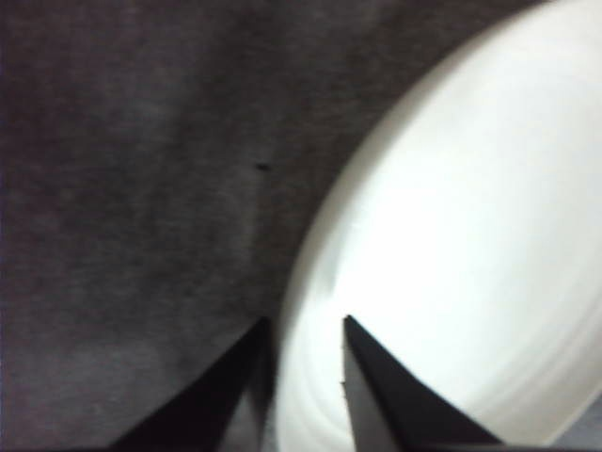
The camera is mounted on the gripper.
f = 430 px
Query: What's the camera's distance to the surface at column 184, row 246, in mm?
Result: 112 mm
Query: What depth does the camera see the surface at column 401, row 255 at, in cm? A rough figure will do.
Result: 14 cm
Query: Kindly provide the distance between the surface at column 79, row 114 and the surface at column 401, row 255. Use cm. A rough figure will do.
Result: 10 cm
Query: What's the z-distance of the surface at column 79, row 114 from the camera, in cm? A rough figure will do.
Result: 9 cm
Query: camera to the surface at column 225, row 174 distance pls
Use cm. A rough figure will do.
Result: 11 cm
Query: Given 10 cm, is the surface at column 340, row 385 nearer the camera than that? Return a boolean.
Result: false
